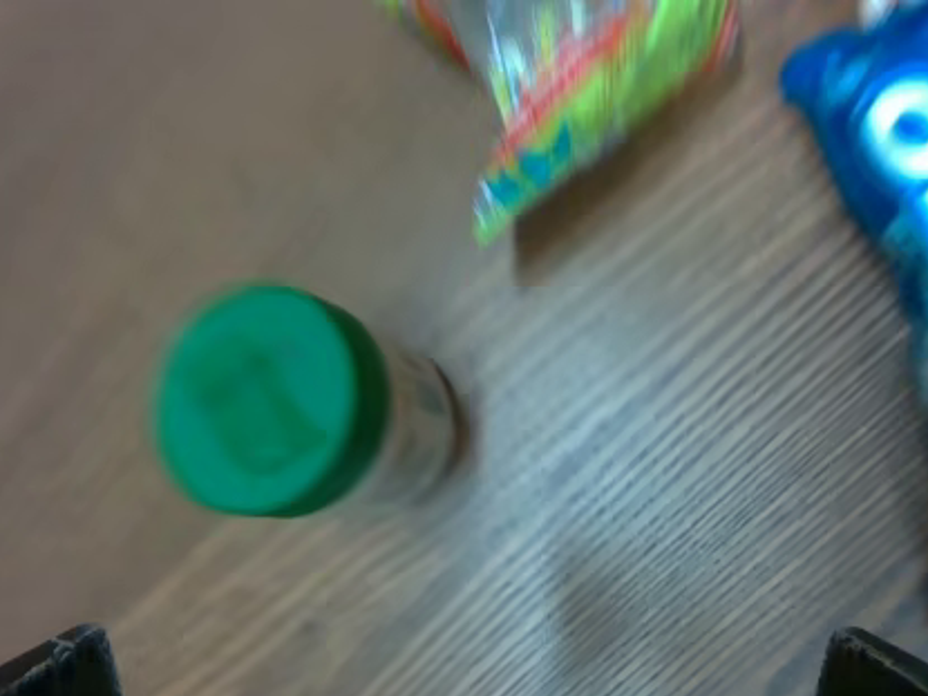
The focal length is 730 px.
Hey, are your fingertips off to the right of the snack bag at [582, 63]? Write 1 for yes and 0 for no.

0

quick one: does the blue cookie packet at [900, 88] move right or left to get to the snack bag at [582, 63]?

Left

Would a 8 cm advance along the gripper axis move the fingertips beyond the level of the snack bag at [582, 63]? Write 1 for yes and 0 for no.

0

